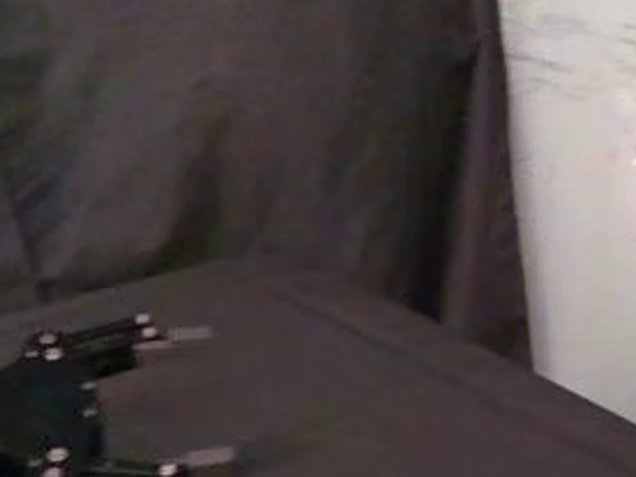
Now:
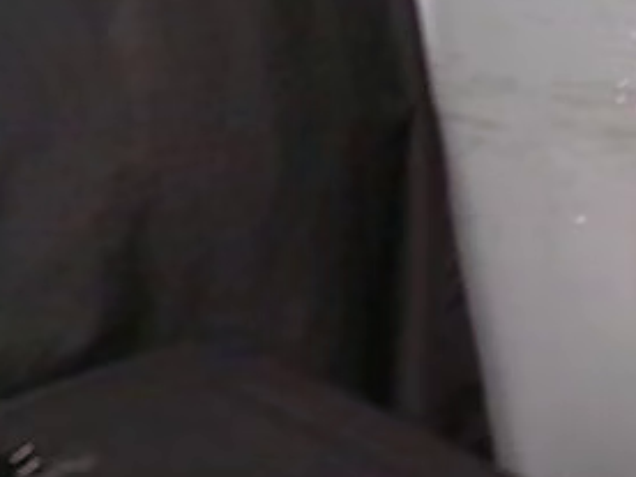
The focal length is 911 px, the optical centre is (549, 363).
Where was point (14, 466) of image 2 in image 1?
[139, 328]
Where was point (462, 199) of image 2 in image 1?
[519, 138]
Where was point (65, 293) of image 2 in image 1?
[143, 197]
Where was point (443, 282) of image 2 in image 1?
[496, 218]
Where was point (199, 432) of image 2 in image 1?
[269, 335]
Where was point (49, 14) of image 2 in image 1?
out of view
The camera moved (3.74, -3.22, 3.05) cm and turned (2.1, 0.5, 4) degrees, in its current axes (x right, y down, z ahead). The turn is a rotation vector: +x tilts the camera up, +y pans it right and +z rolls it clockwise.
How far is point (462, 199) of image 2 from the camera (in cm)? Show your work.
In image 1: (519, 138)
Lens distortion: small
Corrected for the turn = (519, 138) rotated by (-2.1, -0.5, -4) degrees = (497, 176)
Shift in x = 497 - 462 = 35 px
Pixels from centre = 497 - 549 = -52 px
Depth = (focal length * move right - pixels from centre * move ahead) / shift = (911 * 3.74 - (-52) * 3.05) / 35 = (3407.14 - (-158.6)) / 35 = 3565.74 / 35 = 101.9 cm
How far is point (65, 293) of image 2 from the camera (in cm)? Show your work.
In image 1: (143, 197)
Lens distortion: small
Corrected for the turn = (143, 197) rotated by (-2.1, -0.5, -4) degrees = (126, 260)
Shift in x = 126 - 65 = 61 px
Pixels from centre = 126 - 549 = -423 px
Depth = (focal length * move right - pixels from centre * move ahead) / shift = (911 * 3.74 - (-423) * 3.05) / 61 = (3407.14 - (-1290.15)) / 61 = 4697.29 / 61 = 77.0 cm
